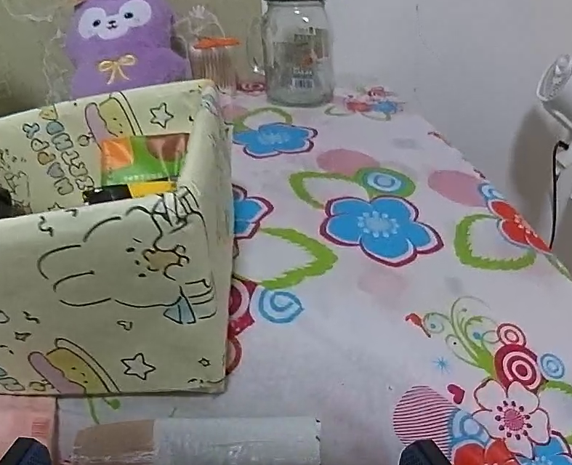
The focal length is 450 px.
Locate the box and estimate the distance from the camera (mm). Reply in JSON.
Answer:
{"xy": [54, 287], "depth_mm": 140}

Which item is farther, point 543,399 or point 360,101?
point 360,101

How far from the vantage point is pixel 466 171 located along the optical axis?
0.378m

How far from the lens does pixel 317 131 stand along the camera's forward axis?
44.5cm

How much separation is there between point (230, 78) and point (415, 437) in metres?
0.497

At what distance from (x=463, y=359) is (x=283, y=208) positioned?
16.5cm

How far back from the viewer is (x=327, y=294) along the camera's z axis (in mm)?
240

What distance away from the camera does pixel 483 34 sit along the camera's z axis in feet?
2.046

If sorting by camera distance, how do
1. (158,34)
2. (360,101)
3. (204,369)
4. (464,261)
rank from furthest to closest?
(360,101)
(158,34)
(464,261)
(204,369)

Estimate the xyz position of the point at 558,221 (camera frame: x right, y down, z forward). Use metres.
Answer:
(0.444, -0.038, 0.634)

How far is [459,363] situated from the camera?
0.652ft

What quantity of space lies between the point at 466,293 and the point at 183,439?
17.6cm

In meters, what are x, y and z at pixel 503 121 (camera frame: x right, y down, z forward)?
(0.383, -0.208, 0.710)

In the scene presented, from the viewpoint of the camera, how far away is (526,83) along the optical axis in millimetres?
673

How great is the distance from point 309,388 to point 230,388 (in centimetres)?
3.5

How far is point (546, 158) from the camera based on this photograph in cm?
75.7

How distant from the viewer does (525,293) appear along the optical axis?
0.796 feet

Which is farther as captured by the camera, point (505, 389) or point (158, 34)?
point (158, 34)
